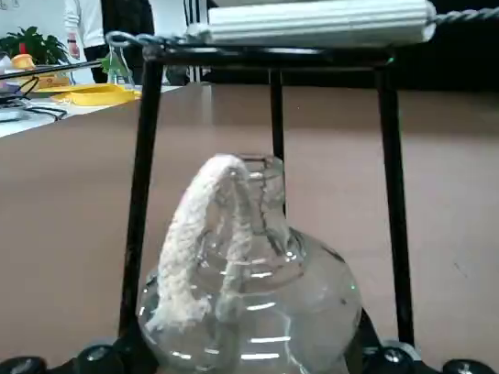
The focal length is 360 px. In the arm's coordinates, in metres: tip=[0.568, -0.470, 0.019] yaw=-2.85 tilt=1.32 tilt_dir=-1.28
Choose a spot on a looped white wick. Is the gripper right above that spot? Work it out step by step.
Looped white wick: at (179, 309)
Going straight down, the gripper lands at: (257, 310)
Gap right in the picture ~ -0.018 m
Gap up in the picture ~ -0.044 m
Picture right, in the arm's axes = (cos(yaw), sin(yaw)) = (cos(-2.85), sin(-2.85)) = (-0.958, -0.287)
Picture up, in the arm's axes = (-sin(yaw), cos(yaw)) = (0.287, -0.958)
Move = gap right * picture right + gap up * picture up = -0.018 * (-0.958, -0.287) + (-0.044) * (0.287, -0.958) = (0.005, 0.047) m
Target = tip + move = (0.568, -0.470) + (0.005, 0.047) = (0.573, -0.423) m
Length of the move = sqrt(0.005**2 + 0.047**2) = 0.047 m
Lined up (within 0.02 m)? 0.047 >= 0.02, so no
